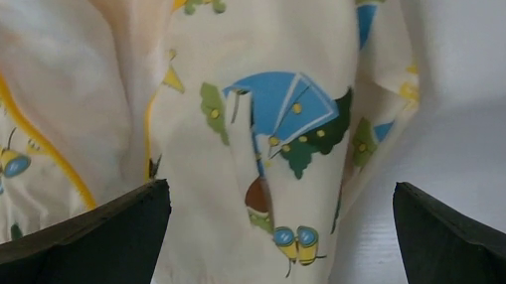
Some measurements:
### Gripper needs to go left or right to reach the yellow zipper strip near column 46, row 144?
I'd say left.

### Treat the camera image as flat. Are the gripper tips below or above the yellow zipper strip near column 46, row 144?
In the camera image, the gripper tips are below the yellow zipper strip near column 46, row 144.

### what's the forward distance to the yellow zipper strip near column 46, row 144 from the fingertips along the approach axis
3 in in the pointing direction.

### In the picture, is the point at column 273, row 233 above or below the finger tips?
In the picture, the point at column 273, row 233 is below the finger tips.

